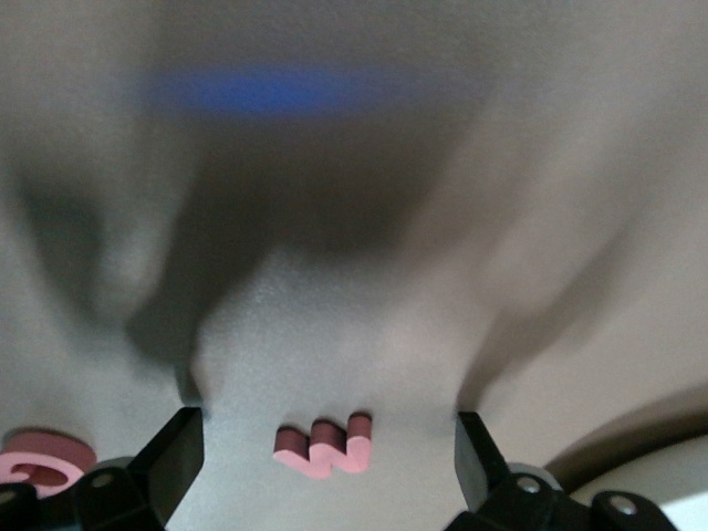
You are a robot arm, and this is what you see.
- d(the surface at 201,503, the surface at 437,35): 21 centimeters
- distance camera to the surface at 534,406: 15 centimeters
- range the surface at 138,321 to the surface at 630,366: 15 centimeters
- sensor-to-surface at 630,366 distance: 14 centimeters
